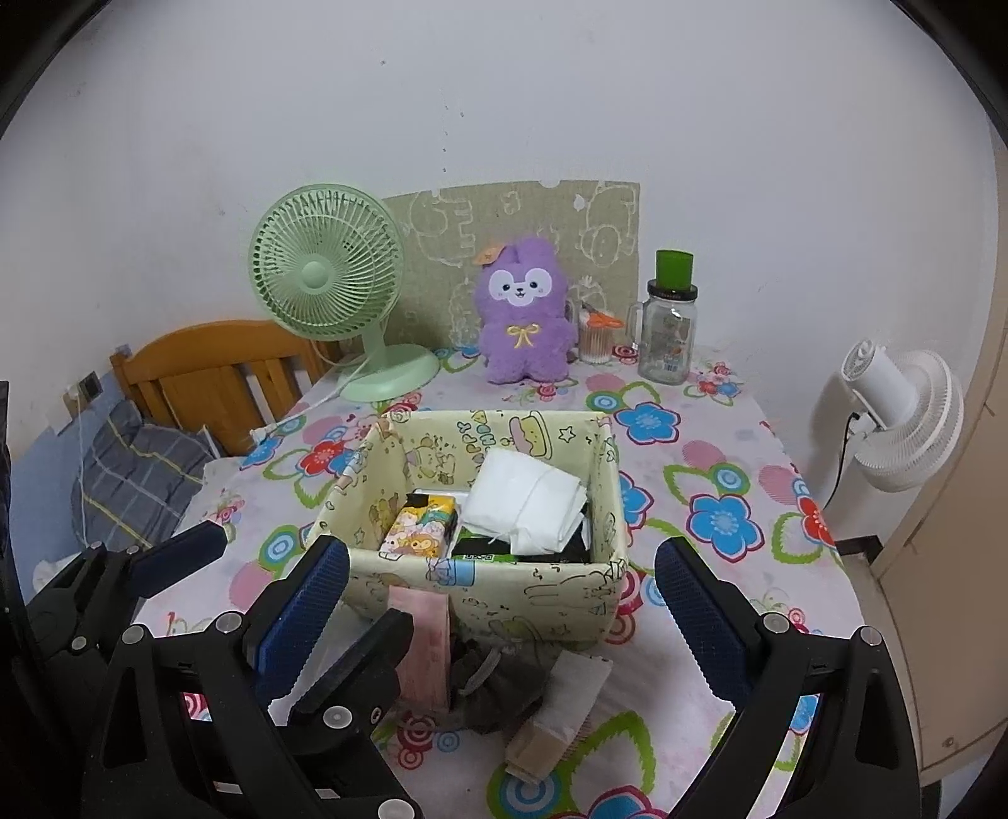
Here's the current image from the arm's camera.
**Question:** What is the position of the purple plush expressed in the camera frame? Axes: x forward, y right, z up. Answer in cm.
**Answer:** (51.8, 3.5, 13.0)

